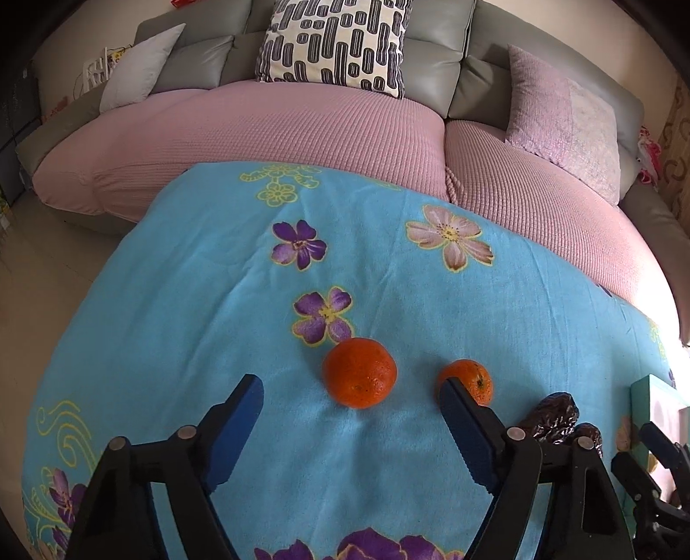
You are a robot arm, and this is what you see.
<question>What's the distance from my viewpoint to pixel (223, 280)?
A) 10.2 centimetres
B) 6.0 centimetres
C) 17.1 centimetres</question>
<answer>C)</answer>
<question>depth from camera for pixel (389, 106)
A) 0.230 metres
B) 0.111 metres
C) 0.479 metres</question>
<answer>C)</answer>
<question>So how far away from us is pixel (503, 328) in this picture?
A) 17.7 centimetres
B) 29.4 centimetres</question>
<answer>A)</answer>
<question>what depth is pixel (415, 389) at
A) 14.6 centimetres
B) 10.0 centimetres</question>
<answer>A)</answer>
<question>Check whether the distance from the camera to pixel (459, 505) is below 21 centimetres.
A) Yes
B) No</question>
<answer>A)</answer>
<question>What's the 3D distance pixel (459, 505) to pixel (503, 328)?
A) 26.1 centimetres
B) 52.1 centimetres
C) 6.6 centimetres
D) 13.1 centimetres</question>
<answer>D)</answer>
